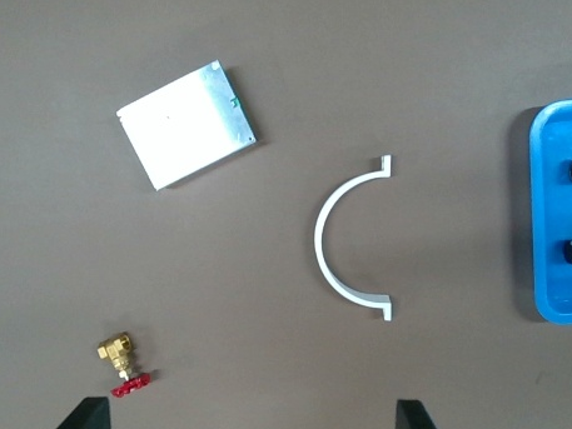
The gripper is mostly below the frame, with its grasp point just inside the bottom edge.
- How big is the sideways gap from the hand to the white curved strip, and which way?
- right 12.2 cm
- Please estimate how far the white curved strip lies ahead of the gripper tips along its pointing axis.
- 42.8 cm
